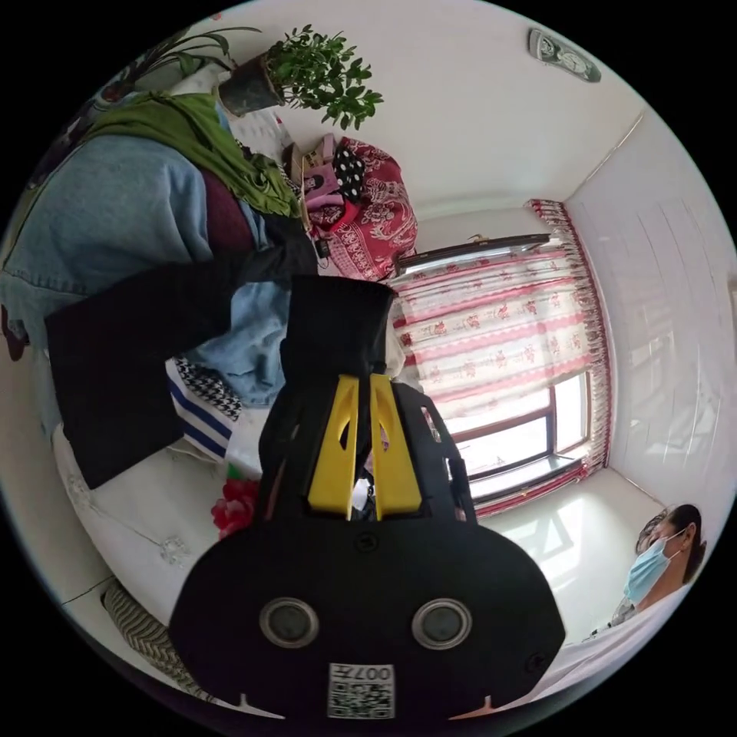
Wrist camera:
Quick one: depth of the spot at pixel (x=491, y=406)? Give it in meters. 1.95 m.
Pick the nearer of the spot at pixel (x=210, y=486) and the spot at pixel (x=556, y=418). The spot at pixel (x=210, y=486).
Not the pixel distance, the real one: how far is the spot at pixel (x=556, y=418) from the spot at pixel (x=293, y=456)? Give it in meters. 3.13 m.
How far does the camera sit from the spot at pixel (x=293, y=456)? Give it in meters. 0.07 m.
As seen in the photo, which lies farther from the camera: the spot at pixel (x=500, y=421) or the spot at pixel (x=504, y=227)? The spot at pixel (x=500, y=421).
what depth is the spot at pixel (x=462, y=229) at
Give it in meters. 1.53 m.
